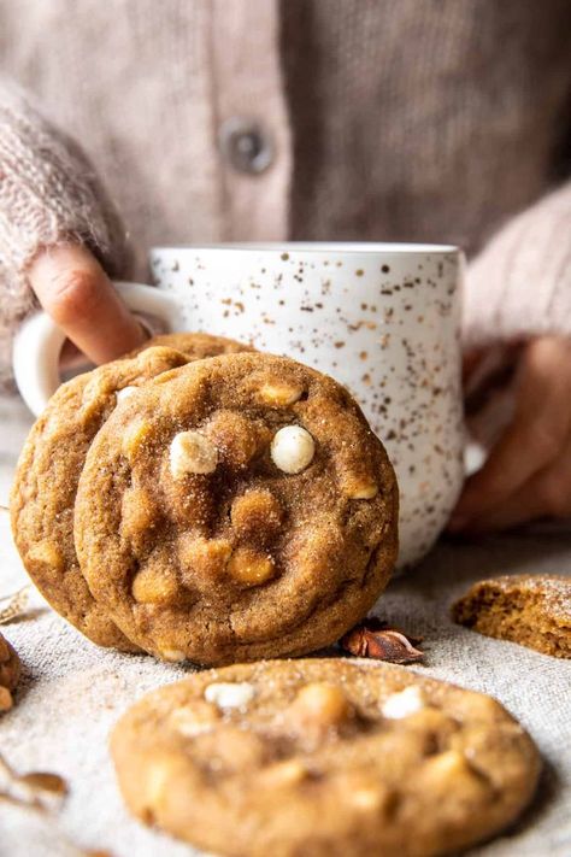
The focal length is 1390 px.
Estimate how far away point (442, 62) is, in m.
0.486
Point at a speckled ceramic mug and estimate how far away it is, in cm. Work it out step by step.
Pixel: (329, 334)
Edge pixels: (40, 316), (459, 388)
Span in pixels = √((459 − 40)² + (388 − 316)²) = 425 px
Real span ≈ 11.2 cm
Depth = focal length × real span ÷ span in pixels = 1390 × 11.2 ÷ 425 = 36.6 cm
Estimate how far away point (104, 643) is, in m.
0.329
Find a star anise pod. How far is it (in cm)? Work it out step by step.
Pixel: (381, 643)
Edge pixels: (346, 634), (423, 653)
Span in pixels = √((423 − 346)² + (653 − 634)²) = 79 px
Real span ≈ 1.9 cm
Depth = focal length × real span ÷ span in pixels = 1390 × 1.9 ÷ 79 = 33.4 cm
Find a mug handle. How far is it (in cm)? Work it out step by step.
Pixel: (52, 339)
Edge pixels: (15, 374), (164, 292)
Span in pixels = √((164 − 15)² + (374 − 292)²) = 170 px
Real span ≈ 4.4 cm
Depth = focal length × real span ÷ span in pixels = 1390 × 4.4 ÷ 170 = 36.0 cm
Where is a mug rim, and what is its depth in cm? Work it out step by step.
Pixel: (319, 246)
Edge pixels: (151, 248), (461, 251)
Span in pixels = √((461 − 151)² + (251 − 248)²) = 310 px
Real span ≈ 9.1 cm
Depth = focal length × real span ÷ span in pixels = 1390 × 9.1 ÷ 310 = 40.8 cm
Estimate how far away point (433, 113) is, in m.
0.491
